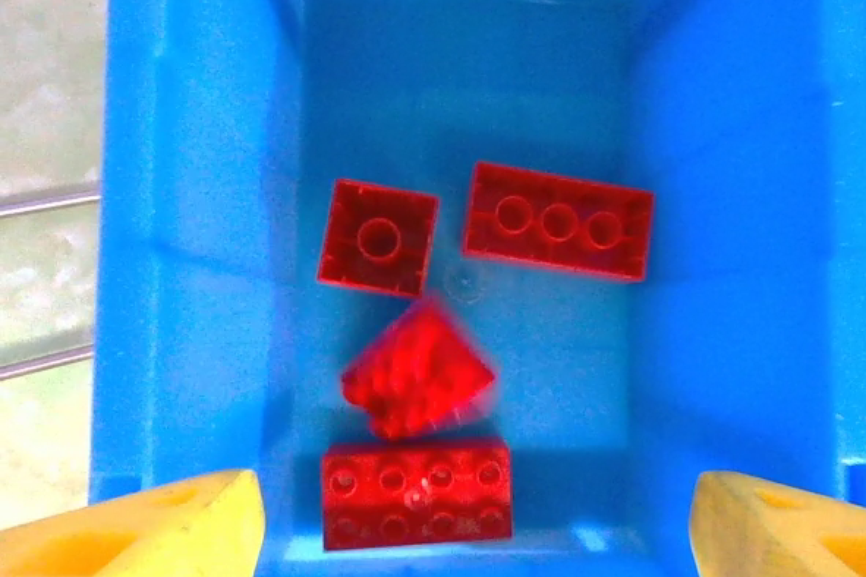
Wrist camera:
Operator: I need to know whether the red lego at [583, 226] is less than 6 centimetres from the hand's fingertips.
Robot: Nope.
